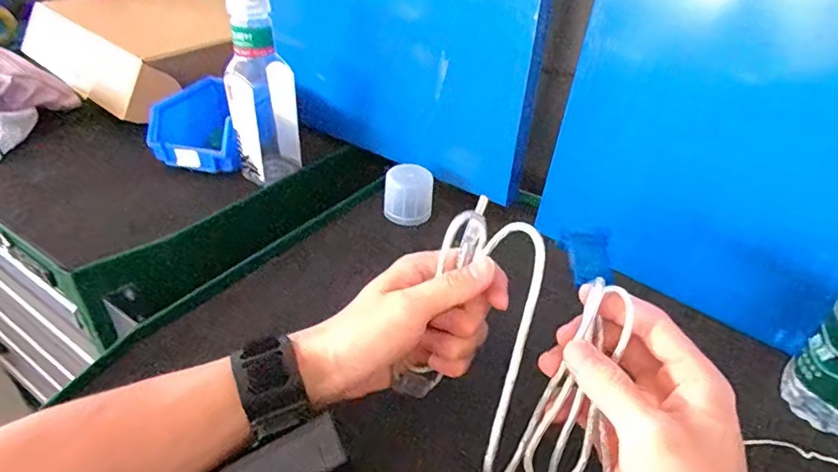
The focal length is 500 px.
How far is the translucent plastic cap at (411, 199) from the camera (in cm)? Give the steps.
Edges: (408, 163), (408, 226)
Real size ≈ 6.8 cm
Size in pixels = 226 − 163 = 63 px
Depth = focal length × real size ÷ size in pixels = 500 × 6.8 ÷ 63 = 54.0 cm
